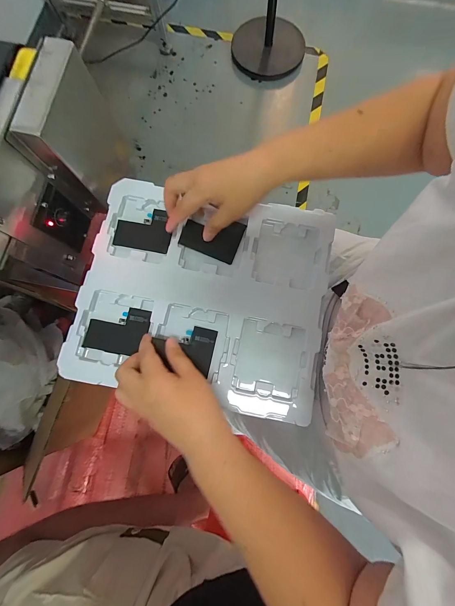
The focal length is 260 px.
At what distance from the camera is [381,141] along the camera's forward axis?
0.885 ft

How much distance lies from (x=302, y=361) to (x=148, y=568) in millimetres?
384

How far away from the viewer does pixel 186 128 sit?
1.165 m

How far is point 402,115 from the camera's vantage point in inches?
9.93

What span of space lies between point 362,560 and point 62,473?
3.188 feet

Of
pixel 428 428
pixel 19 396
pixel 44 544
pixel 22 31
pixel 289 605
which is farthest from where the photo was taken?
pixel 22 31

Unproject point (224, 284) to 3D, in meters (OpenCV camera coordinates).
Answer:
(-0.003, -0.025, 0.347)

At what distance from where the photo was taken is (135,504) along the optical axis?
591mm

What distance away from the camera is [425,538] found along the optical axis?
0.454ft

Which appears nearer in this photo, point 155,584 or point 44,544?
point 155,584

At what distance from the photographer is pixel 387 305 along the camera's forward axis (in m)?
0.208

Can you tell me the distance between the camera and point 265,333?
341 mm

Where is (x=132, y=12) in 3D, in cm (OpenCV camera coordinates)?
(-39.0, -119.7, 107.9)

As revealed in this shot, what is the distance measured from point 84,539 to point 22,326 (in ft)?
1.628

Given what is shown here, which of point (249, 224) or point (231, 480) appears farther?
point (249, 224)

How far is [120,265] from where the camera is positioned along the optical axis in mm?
356

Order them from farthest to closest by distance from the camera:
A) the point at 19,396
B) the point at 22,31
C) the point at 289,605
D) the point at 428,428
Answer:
the point at 22,31 → the point at 19,396 → the point at 289,605 → the point at 428,428

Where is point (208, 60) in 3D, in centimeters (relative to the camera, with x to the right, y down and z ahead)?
(-8.6, -112.3, 120.1)

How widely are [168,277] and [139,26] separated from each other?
1444 millimetres

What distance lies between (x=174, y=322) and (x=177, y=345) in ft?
0.140

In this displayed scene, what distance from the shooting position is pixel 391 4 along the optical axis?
1.707 meters

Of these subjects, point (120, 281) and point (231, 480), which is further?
point (120, 281)

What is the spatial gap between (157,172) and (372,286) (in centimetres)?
112.0
